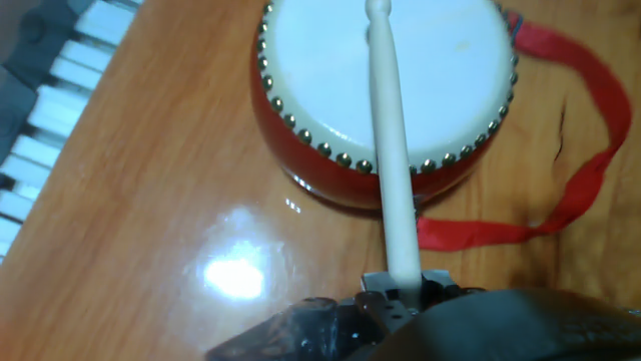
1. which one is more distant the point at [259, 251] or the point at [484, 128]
the point at [259, 251]
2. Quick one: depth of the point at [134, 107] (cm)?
~37.3 cm
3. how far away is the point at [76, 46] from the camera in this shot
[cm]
~38.3 cm
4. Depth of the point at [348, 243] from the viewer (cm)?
~35.8 cm
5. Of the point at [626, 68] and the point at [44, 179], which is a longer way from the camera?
the point at [626, 68]
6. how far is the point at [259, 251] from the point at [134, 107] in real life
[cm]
~15.7 cm
